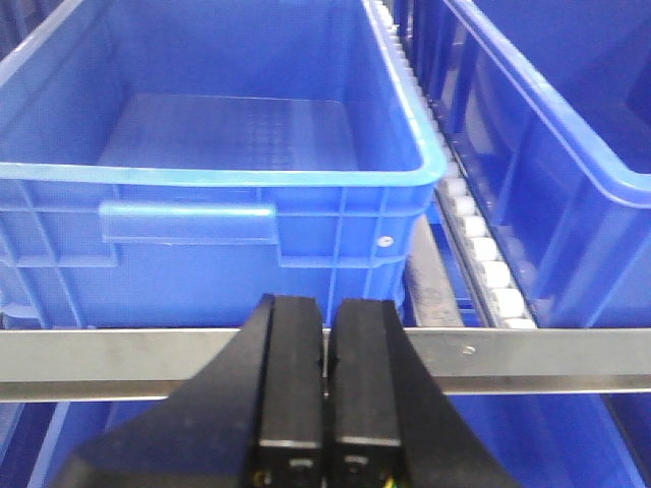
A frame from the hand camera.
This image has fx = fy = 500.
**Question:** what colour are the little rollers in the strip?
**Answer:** white

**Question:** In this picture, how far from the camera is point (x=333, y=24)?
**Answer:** 63.6 centimetres

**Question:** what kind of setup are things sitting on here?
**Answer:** it looks like a metal-framed rack or shelf with strips of small rollers.

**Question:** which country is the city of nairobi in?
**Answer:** kenya

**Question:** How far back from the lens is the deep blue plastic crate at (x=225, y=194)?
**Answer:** 30.1 centimetres

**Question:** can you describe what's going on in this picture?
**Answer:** a dark gripper points at a metal rack holding open plastic bins. the bin in the middle looks empty, and another one sits to the right past a strip of small white rollers. more plastic shows below the metal rail at the front.

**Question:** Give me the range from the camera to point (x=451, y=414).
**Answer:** 8.5 centimetres

